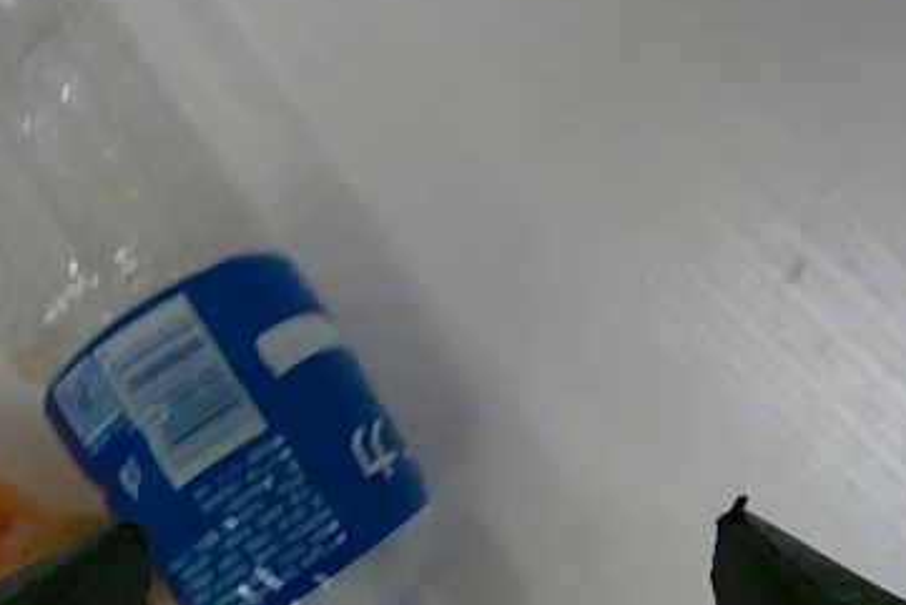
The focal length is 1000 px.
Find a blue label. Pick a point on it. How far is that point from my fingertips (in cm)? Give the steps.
Where the fingertips would meet: at (429, 539), depth ≈ 14.9 cm
Blue label: at (222, 415), depth ≈ 19.8 cm
Ahead = object depth - fingertip depth = 19.8 - 14.9 = 4.9 cm
Right of the fingertips ≈ -4.3 cm
Down from the fingertips ≈ -1.8 cm
Distance = √(ahead² + right² + down²) = √(4.9² + (-4.3)² + (-1.8)²) = 6.8 cm
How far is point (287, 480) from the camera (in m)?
0.199
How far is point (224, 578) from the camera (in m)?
0.200
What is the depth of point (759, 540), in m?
0.128
